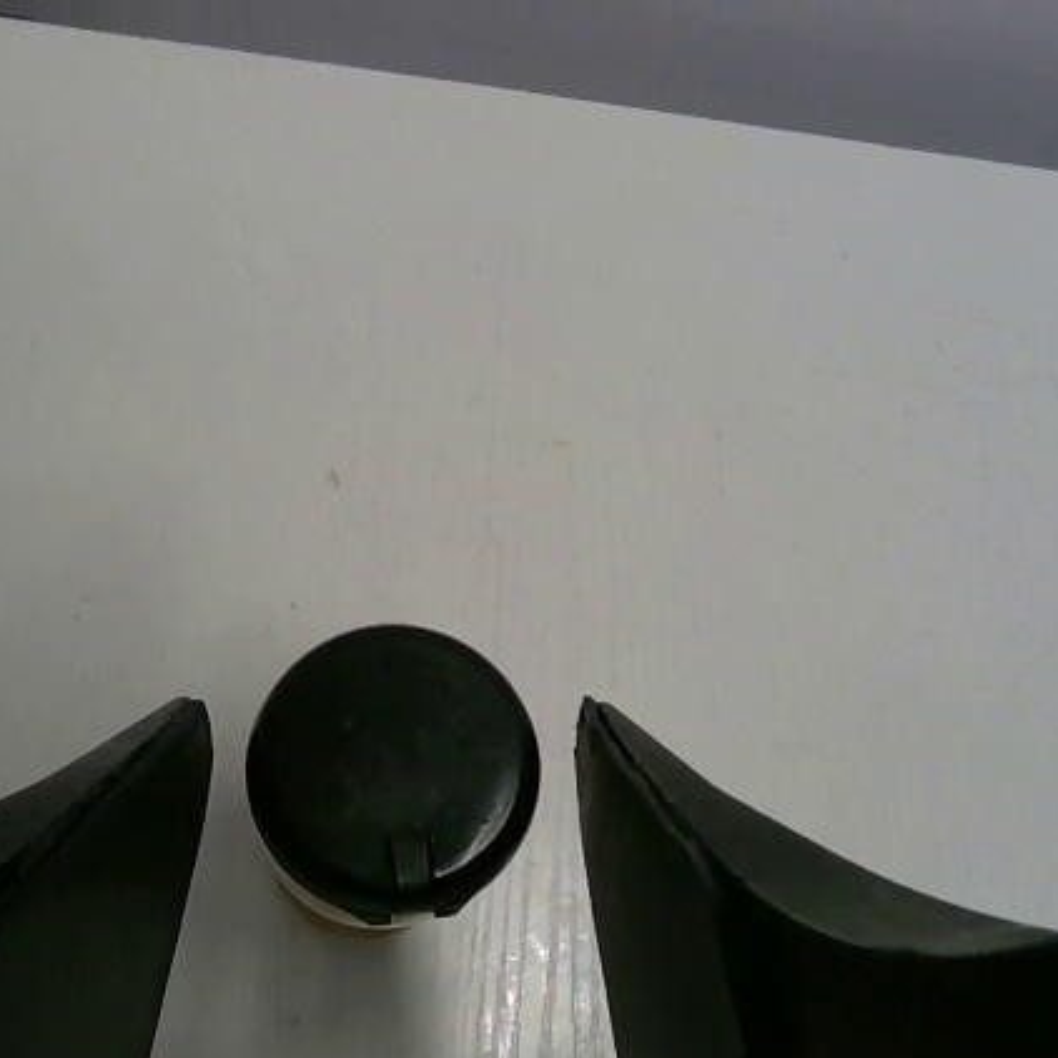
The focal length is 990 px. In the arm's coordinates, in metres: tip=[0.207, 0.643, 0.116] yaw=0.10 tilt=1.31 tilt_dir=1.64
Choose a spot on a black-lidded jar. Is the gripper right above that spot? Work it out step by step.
Black-lidded jar: pixel (389, 770)
Going straight down, the gripper lands at: (390, 725)
Error right in the picture ≈ -0.001 m
Error up in the picture ≈ -0.010 m
Picture right, in the arm's axes = (cos(yaw), sin(yaw)) = (cos(0.10), sin(0.10)) = (0.995, 0.100)
Picture up, in the arm's axes = (-sin(yaw), cos(yaw)) = (-0.100, 0.995)
Move = error right · picture right + error up · picture up = -0.001 · (0.995, 0.100) + (-0.010) · (-0.100, 0.995) = (0.000, -0.010) m
New position = tip + move = (0.207, 0.643) + (0.000, -0.010) = (0.207, 0.633) m
Distance to move = √(0.000² + (-0.010)²) = 0.010 m
Lined up (within 0.02 m)? 0.010 < 0.02, so yes
